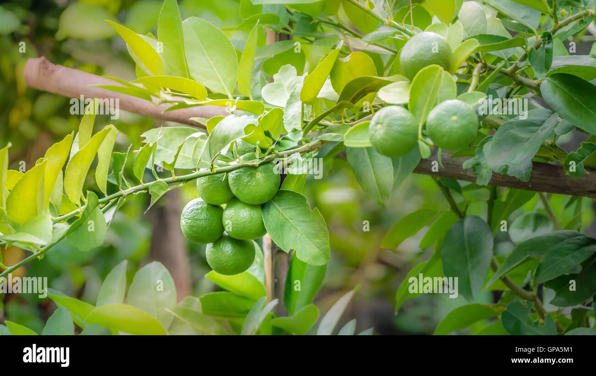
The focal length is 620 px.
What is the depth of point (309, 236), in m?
0.448
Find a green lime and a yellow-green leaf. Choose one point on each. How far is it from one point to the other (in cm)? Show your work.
Green lime: pixel (254, 182), depth: about 44.5 cm
Yellow-green leaf: pixel (125, 319), depth: about 54.3 cm
Gap across the image: about 17.0 cm
Depth gap = 54.3 - 44.5 = 9.8 cm
Straight-line distance = sqrt(gap across the image^2 + depth gap^2) = sqrt(17.0^2 + 9.8^2) = 19.6 cm
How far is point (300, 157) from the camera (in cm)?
46.1
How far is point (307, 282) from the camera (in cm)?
64.7
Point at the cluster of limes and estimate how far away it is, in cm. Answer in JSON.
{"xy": [234, 214], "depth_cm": 45.3}
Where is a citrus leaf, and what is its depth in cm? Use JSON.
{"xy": [468, 254], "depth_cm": 60.3}
